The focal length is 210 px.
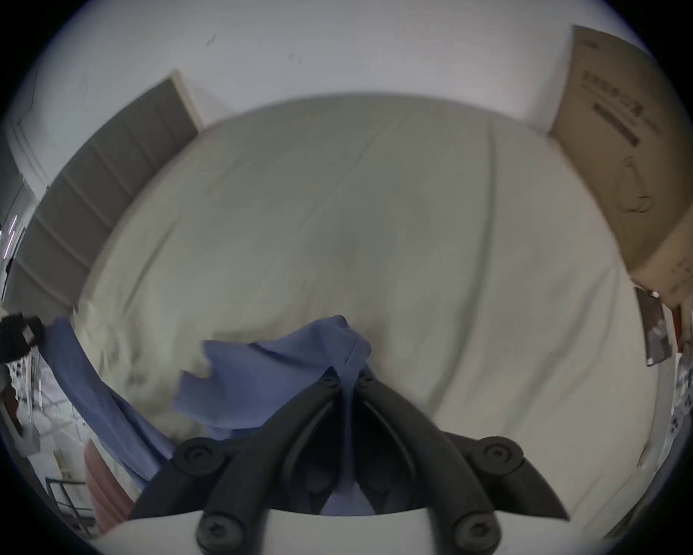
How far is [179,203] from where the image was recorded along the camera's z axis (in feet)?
1.197

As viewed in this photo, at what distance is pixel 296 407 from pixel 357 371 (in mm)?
40

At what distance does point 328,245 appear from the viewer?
0.781 ft

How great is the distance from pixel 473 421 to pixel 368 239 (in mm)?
212

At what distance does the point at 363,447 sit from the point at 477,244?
8.96 inches

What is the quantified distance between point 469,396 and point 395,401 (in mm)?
128

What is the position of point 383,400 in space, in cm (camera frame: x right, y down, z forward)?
(1.4, 4.8, 7.3)

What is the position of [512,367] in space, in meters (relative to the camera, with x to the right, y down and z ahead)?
(0.156, 0.084, 0.149)

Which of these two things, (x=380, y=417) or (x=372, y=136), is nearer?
(x=380, y=417)

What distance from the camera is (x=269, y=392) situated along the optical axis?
16.7 cm

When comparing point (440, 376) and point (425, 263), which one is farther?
point (425, 263)

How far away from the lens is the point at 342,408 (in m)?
0.084

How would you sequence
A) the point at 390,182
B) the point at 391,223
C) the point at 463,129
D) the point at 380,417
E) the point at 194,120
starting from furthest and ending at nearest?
the point at 194,120 > the point at 463,129 > the point at 390,182 > the point at 391,223 > the point at 380,417

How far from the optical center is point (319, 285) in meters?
0.216

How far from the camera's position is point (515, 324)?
166mm

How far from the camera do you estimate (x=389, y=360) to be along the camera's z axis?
0.173 meters

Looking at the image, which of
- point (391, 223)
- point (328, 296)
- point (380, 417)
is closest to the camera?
point (380, 417)

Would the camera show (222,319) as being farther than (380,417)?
Yes

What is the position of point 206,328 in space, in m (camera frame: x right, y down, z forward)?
(-0.164, 0.059, 0.211)

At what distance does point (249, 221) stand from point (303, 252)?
0.372 feet

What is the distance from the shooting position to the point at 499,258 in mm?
200

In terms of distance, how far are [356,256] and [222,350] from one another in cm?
17.2

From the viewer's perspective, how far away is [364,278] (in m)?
0.213
